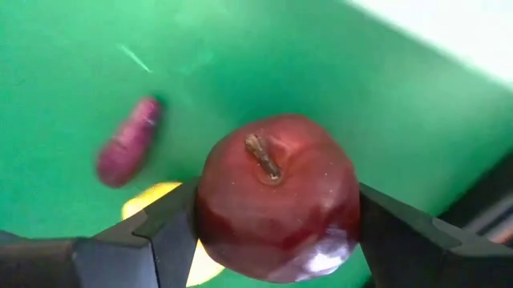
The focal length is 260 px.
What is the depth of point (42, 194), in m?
0.184
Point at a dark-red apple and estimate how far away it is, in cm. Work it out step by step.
Location: (276, 209)
Edge pixels: (198, 198), (358, 198)
Apparent span = 358 - 198 = 160 px
Real span ≈ 5.5 cm
Depth = focal length × real span / apparent span = 260 × 5.5 / 160 = 8.9 cm
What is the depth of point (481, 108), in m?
0.129
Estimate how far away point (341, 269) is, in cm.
19.7
